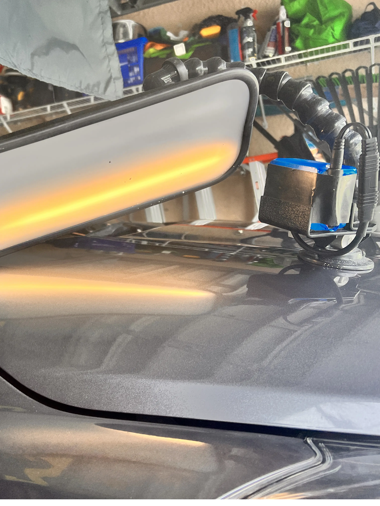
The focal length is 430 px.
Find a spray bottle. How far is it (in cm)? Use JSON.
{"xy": [248, 34], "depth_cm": 185.3}
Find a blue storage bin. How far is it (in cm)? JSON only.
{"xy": [132, 60], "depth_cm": 201.4}
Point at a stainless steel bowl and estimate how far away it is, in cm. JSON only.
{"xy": [127, 30], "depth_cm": 204.6}
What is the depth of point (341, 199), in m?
0.713
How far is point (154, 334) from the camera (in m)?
0.604
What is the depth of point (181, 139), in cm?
67.7
